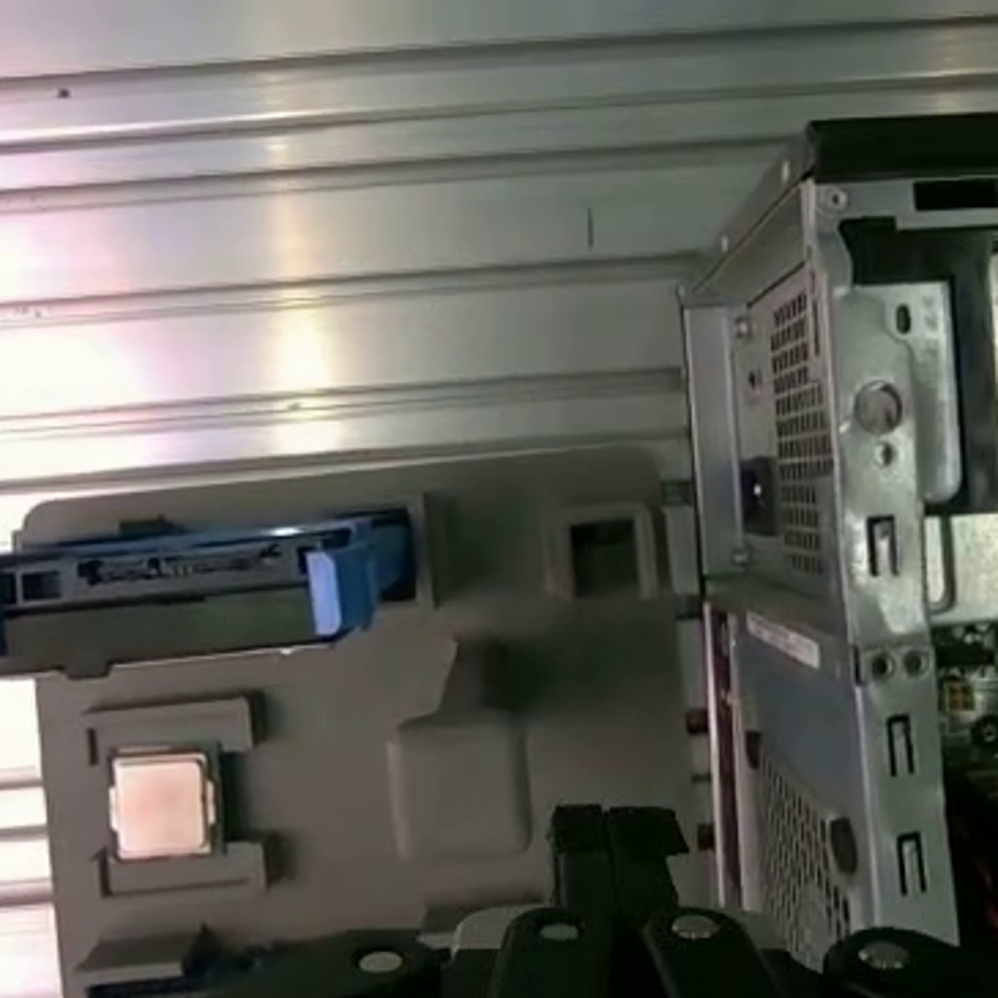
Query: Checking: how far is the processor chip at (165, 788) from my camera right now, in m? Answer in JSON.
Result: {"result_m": 0.352}
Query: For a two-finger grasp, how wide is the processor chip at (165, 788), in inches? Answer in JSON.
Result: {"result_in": 1.4}
